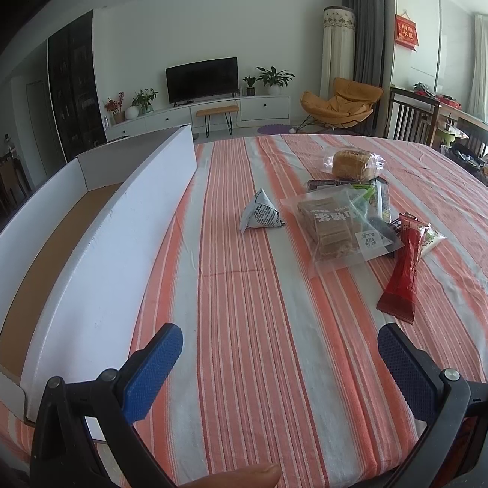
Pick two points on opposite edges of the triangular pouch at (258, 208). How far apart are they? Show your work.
True span ≈ 4.6 cm
Edge pixels: (256, 192), (261, 228)
Span in pixels = √((261 − 256)² + (228 − 192)²) = 36 px
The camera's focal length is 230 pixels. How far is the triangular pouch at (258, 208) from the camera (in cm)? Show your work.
Distance = focal length × true span / span in pixels = 230 × 4.6 / 36 = 29.4 cm
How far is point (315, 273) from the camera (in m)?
0.25
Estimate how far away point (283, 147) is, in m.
0.54
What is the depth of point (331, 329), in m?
0.20
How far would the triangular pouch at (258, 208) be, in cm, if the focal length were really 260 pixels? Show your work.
Distance = focal length × true span / span in pixels = 260 × 4.6 / 36 = 33.2 cm
